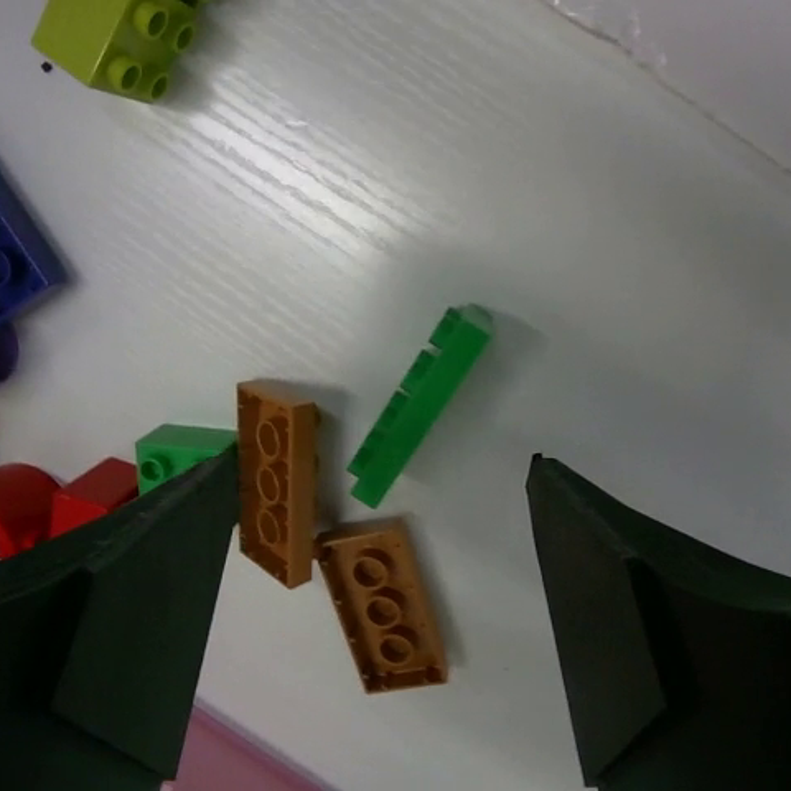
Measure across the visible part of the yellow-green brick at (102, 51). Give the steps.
Actual size ≈ 3.8 cm
Endpoints: (37, 51), (183, 51)
Apparent size = 183 − 37 = 146 px
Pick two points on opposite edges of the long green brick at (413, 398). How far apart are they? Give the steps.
Actual size ≈ 1.5 cm
Endpoints: (398, 388), (439, 416)
Apparent size = √((439 − 398)² + (416 − 388)²) = 50 px
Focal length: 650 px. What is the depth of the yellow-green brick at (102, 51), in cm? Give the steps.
Distance from the camera = focal length × actual size ÷ apparent size = 650 × 3.8 ÷ 146 = 16.9 cm
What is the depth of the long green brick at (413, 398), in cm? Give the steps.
Distance from the camera = focal length × actual size ÷ apparent size = 650 × 1.5 ÷ 50 = 19.5 cm
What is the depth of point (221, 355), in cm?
22.1
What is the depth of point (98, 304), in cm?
22.2
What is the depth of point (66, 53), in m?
0.170
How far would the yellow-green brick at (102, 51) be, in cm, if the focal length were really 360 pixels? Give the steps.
Distance from the camera = focal length × actual size ÷ apparent size = 360 × 3.8 ÷ 146 = 9.4 cm
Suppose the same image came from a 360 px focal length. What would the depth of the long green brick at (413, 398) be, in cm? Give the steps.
Distance from the camera = focal length × actual size ÷ apparent size = 360 × 1.5 ÷ 50 = 10.8 cm
